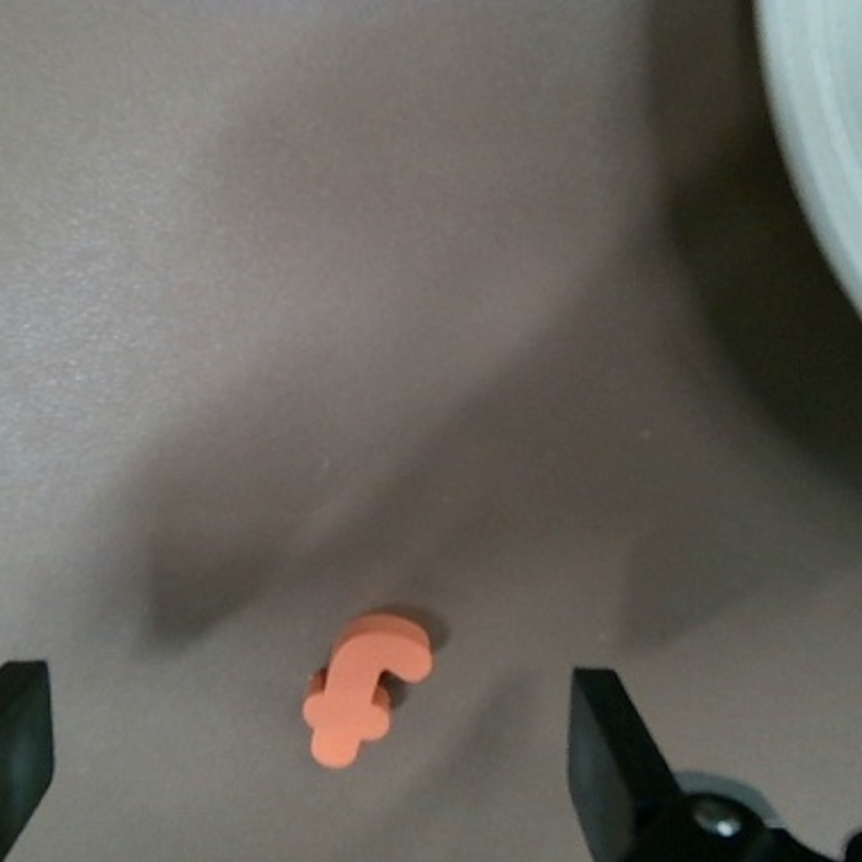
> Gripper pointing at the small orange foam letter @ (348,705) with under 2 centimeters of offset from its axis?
yes
